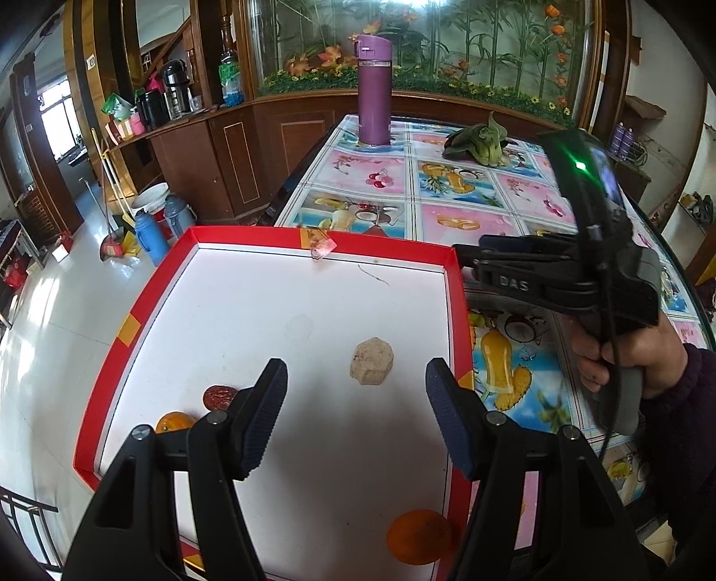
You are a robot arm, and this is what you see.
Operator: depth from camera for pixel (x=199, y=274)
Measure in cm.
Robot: Around 23.5 cm
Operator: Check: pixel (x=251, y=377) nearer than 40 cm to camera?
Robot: Yes
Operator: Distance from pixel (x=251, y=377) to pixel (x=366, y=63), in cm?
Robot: Around 48.9 cm
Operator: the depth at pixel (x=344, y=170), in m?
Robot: Around 0.383 m
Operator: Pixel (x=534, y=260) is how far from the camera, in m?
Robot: Around 0.150 m
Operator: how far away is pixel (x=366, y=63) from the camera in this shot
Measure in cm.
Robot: Around 34.5 cm
